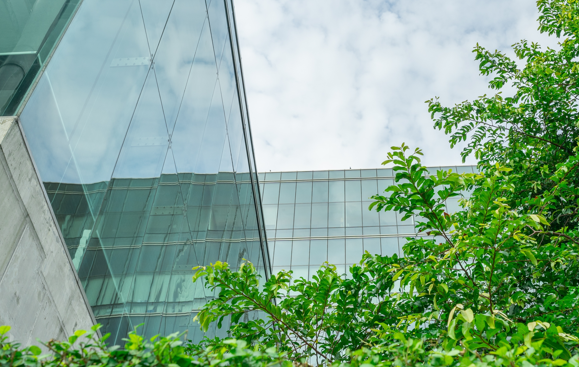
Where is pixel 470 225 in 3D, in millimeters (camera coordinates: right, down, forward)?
(1641, 351, 4836)

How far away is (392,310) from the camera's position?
5.59 meters

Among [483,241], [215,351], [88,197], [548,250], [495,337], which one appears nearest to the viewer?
[215,351]

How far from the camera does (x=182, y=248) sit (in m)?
10.4

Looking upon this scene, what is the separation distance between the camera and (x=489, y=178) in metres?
4.86

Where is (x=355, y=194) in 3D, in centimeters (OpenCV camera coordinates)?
(367, 42, 2936)

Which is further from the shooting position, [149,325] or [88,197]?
[149,325]

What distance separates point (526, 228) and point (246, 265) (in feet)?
10.0

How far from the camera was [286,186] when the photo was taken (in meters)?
30.1

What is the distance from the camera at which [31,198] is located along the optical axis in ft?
18.4

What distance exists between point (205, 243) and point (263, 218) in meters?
5.57

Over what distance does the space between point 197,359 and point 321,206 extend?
87.1 feet

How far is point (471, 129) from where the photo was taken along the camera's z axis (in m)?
9.81

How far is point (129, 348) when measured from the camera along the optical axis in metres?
2.82

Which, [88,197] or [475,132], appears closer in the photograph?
[88,197]

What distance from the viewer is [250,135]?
16.5 meters

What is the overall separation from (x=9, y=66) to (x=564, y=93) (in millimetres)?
8026

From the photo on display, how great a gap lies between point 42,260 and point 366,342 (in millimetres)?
3250

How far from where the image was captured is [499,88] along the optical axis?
987 cm

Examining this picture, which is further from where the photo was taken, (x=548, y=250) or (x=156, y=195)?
(x=156, y=195)

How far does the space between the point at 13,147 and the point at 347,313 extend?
11.1 feet

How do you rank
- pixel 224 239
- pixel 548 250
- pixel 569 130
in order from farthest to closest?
pixel 224 239
pixel 569 130
pixel 548 250

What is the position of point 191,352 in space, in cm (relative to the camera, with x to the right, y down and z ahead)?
(-45, 80, 290)
